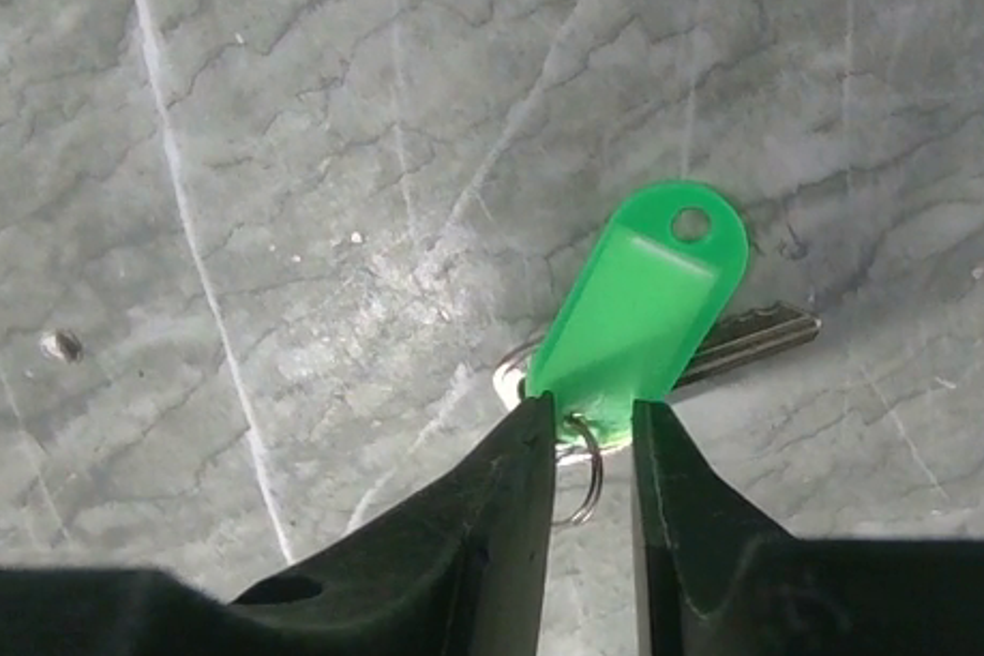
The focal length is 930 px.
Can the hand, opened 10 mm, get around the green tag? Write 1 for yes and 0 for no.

0

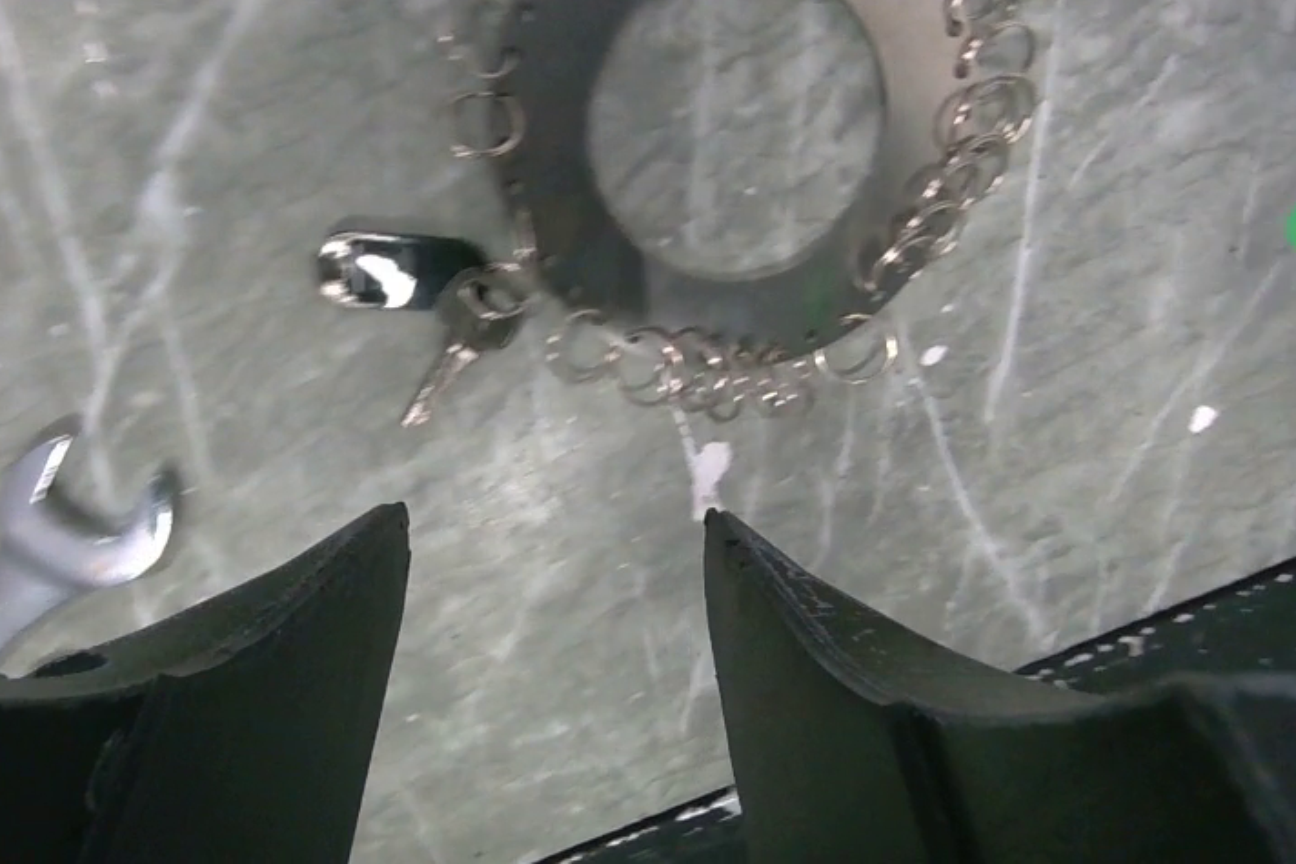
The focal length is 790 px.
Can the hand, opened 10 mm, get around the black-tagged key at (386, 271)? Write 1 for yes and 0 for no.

0

